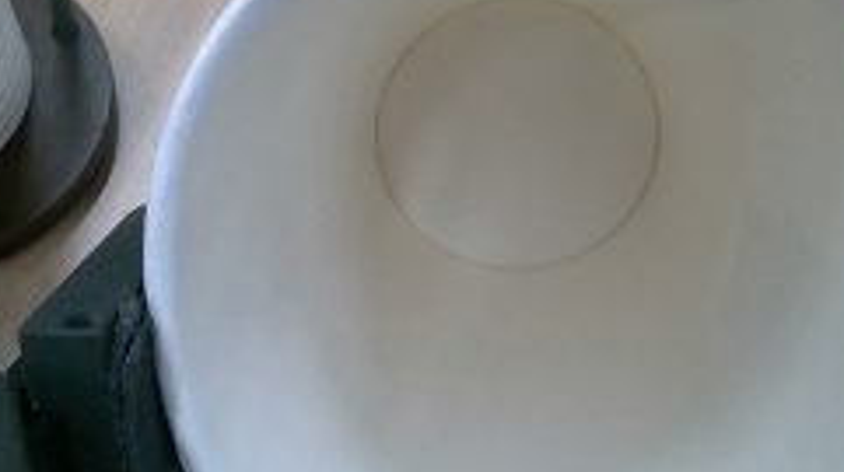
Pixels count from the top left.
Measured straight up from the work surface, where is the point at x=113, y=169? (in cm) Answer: It's 0.0 cm up.
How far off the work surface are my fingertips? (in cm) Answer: The drop is 10.7 cm.
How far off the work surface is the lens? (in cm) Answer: It's 20.9 cm up.
